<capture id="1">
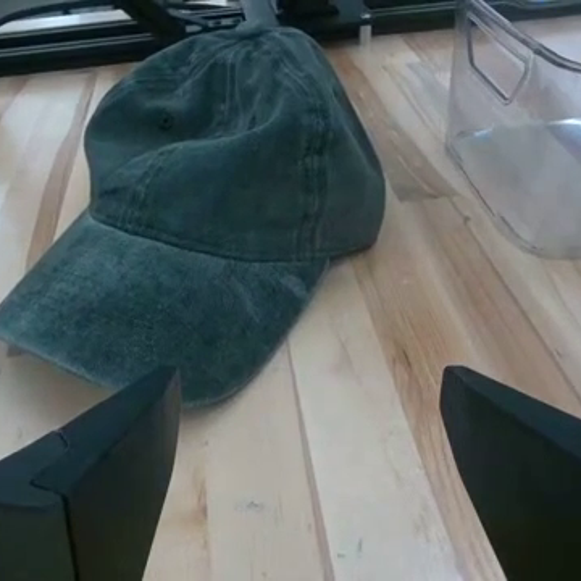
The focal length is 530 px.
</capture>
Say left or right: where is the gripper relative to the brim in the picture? Right
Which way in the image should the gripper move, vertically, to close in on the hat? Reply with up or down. Up
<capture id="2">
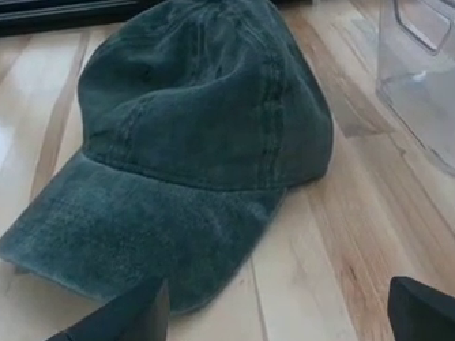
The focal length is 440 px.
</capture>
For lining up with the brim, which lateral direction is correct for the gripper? Left
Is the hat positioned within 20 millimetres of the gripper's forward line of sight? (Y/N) N
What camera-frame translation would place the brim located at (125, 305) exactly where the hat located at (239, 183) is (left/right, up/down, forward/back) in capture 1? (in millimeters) Right: 49 millimetres, up: 58 millimetres and forward: 21 millimetres
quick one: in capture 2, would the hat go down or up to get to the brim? Down
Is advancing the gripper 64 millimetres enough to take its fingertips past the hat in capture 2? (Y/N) N
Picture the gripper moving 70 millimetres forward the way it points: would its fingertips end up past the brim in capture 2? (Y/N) N
